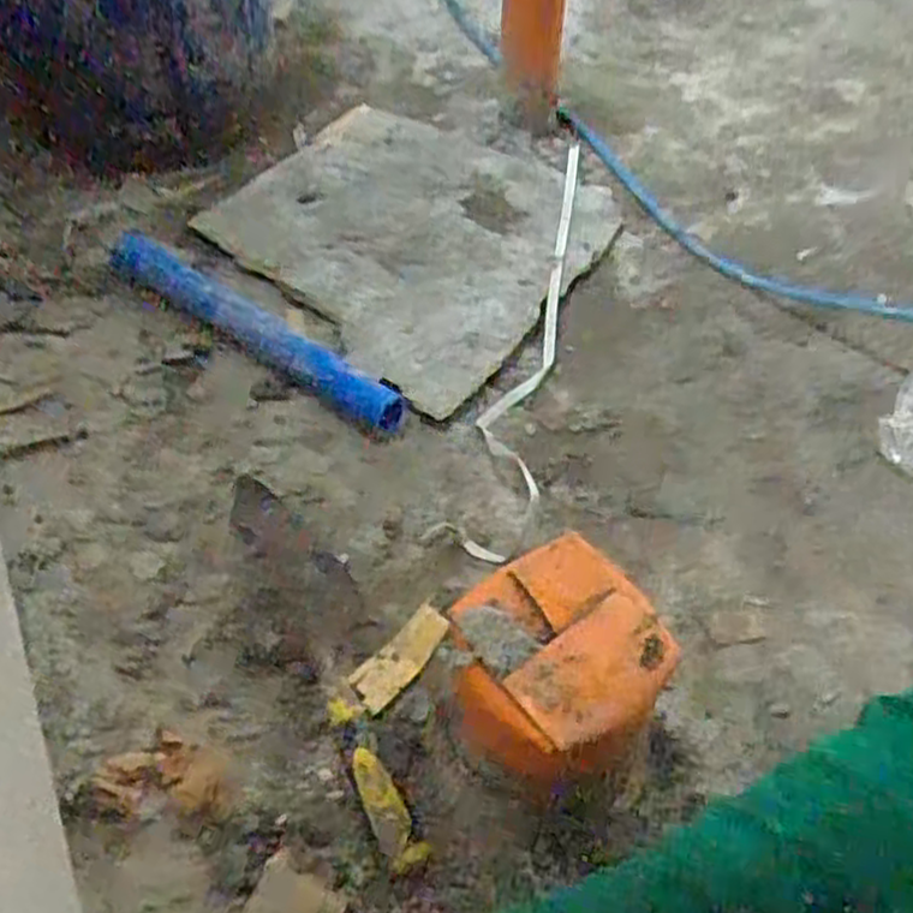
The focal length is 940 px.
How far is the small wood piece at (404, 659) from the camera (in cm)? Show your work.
Edges: (360, 702), (445, 617)
True size ≈ 7.7 cm
Size in pixels = √((445 - 360)² + (702 - 617)²) = 120 px
Distance from the camera = focal length · true size / size in pixels = 940 · 7.7 / 120 = 60.3 cm
